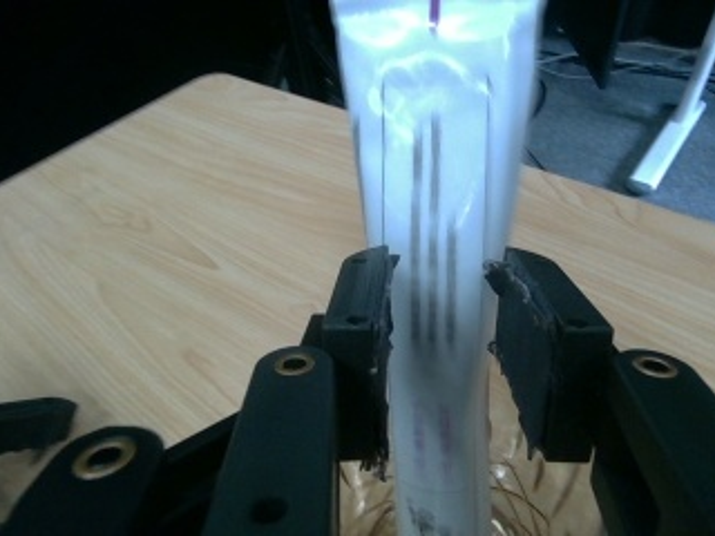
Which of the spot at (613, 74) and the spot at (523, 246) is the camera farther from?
spot at (613, 74)

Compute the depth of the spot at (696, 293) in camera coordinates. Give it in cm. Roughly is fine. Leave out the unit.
26

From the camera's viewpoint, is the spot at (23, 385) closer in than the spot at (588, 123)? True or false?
true

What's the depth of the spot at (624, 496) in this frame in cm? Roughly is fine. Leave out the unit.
6

